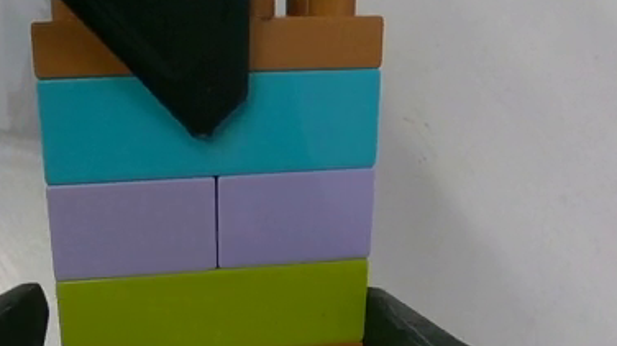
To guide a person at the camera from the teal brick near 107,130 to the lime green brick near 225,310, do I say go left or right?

right

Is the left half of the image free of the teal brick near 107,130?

no

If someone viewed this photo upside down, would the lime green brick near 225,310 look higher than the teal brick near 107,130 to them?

yes

